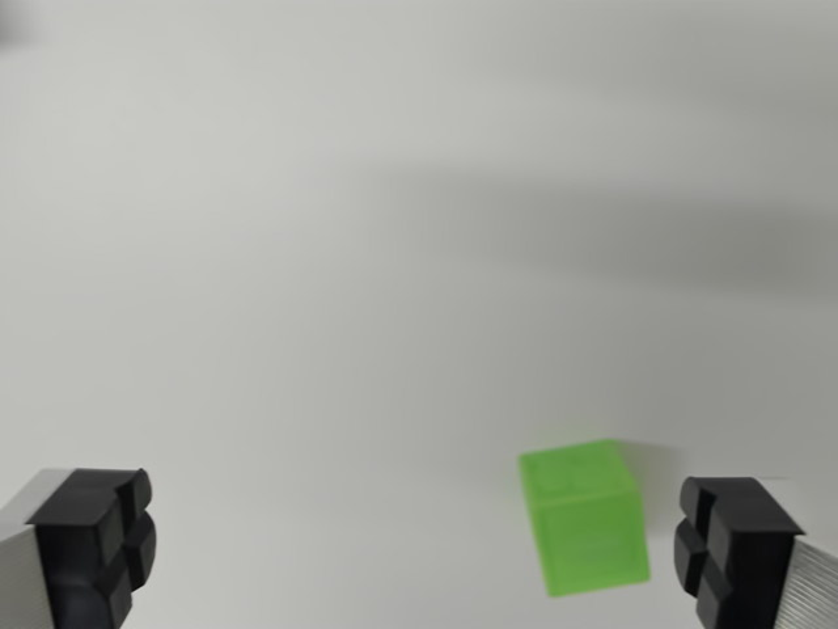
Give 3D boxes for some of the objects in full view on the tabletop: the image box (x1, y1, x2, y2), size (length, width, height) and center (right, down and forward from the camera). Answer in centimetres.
1. green cube: [519, 440, 649, 596], [5.3, 5.1, 5.7], [8.4, 10.2, 34.6] cm

